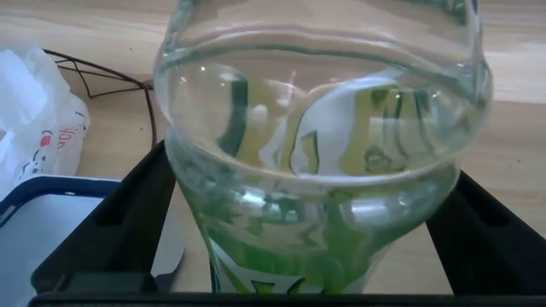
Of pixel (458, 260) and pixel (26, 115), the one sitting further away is pixel (26, 115).
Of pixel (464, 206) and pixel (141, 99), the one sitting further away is pixel (141, 99).
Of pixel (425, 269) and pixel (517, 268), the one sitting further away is pixel (425, 269).
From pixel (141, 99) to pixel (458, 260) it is 43.6cm.
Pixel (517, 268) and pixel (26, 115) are 34.9cm apart.
